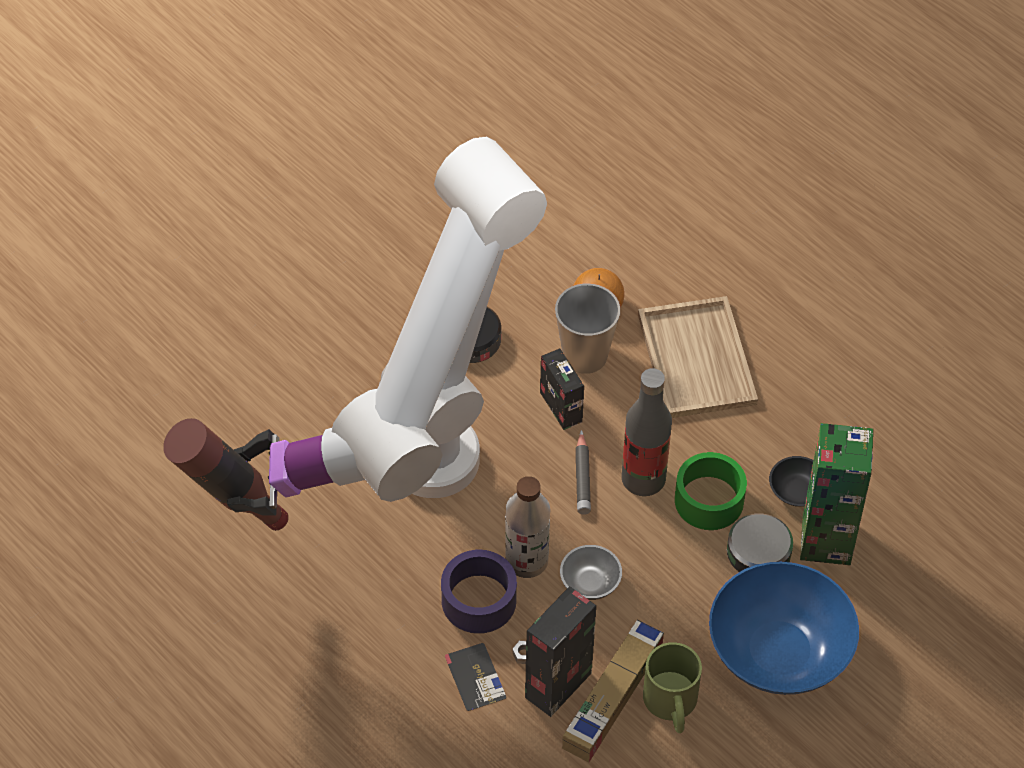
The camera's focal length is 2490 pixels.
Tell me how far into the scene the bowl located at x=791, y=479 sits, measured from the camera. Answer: 3.34 metres
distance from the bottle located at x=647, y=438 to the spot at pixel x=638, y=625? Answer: 0.24 metres
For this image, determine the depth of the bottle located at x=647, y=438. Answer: 3.22 metres
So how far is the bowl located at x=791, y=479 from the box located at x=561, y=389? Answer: 0.33 metres
